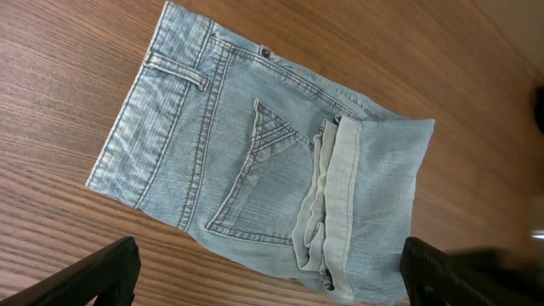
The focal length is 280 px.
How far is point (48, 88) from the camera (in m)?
0.223
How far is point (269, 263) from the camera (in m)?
0.300
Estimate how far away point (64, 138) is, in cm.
22.6
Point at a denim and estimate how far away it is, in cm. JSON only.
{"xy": [253, 153], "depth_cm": 29.1}
